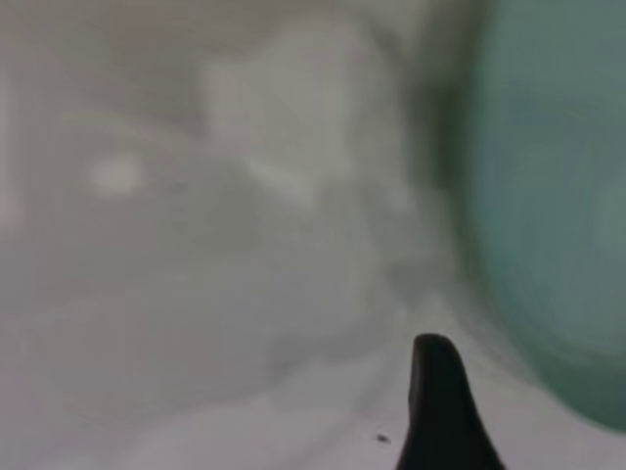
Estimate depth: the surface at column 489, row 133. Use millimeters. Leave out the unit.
187
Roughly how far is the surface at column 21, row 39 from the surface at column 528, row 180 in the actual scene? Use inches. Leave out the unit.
5.9
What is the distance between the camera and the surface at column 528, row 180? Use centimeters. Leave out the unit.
19.6
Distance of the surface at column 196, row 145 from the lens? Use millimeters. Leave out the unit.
155
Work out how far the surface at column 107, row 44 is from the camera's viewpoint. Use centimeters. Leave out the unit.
14.3
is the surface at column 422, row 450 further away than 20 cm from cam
Nope.
